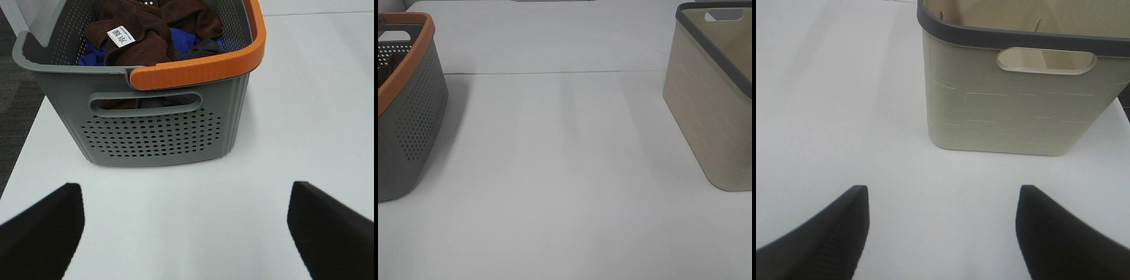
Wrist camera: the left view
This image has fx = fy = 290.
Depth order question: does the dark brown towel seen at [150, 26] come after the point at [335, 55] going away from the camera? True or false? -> false
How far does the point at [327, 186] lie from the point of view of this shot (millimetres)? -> 398 mm
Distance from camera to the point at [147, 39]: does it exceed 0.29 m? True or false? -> true
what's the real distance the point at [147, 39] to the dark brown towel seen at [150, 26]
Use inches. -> 1.3 in
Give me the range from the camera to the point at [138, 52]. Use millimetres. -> 400 mm
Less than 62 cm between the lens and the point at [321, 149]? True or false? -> true
